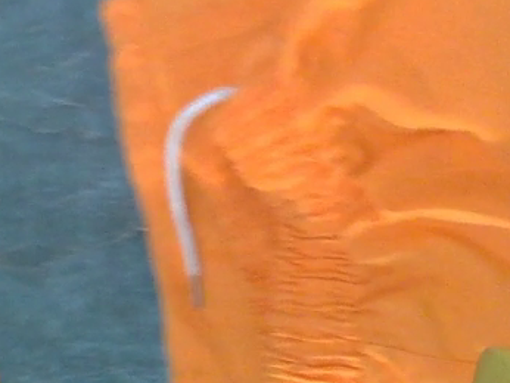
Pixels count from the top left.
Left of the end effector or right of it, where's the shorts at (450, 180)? Right, judging by the image.
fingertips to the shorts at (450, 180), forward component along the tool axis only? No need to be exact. About 15 cm, forward only.
